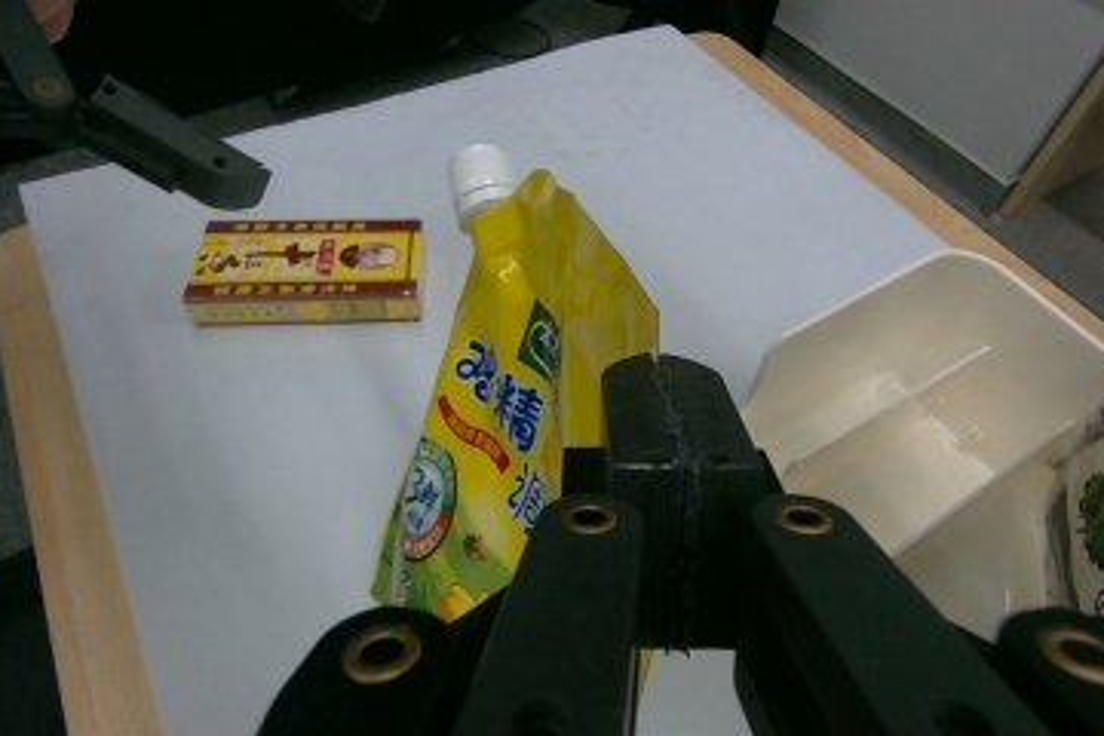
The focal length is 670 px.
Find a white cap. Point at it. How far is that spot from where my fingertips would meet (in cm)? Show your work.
Where the fingertips would meet: pixel (648, 419), depth ≈ 11.2 cm
White cap: pixel (483, 182), depth ≈ 19.6 cm
Ahead = object depth − fingertip depth = 19.6 − 11.2 = 8.4 cm
Right of the fingertips ≈ -4.2 cm
Down from the fingertips ≈ -6.4 cm
Straight-line distance = √(ahead² + right² + down²) = √(8.4² + (-4.2)² + (-6.4)²) = 11.4 cm
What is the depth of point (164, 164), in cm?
16.7
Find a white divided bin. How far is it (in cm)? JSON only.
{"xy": [924, 394], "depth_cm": 30.3}
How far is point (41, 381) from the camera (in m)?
0.347
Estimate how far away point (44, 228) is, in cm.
39.3
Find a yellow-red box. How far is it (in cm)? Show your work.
Position in the image: (283, 271)
Opposite edges: (191, 273), (421, 268)
Size in pixels = √((421 − 191)² + (273 − 268)²) = 230 px
True size ≈ 12.0 cm
Depth = focal length × true size / size in pixels = 670 × 12.0 / 230 = 35.0 cm
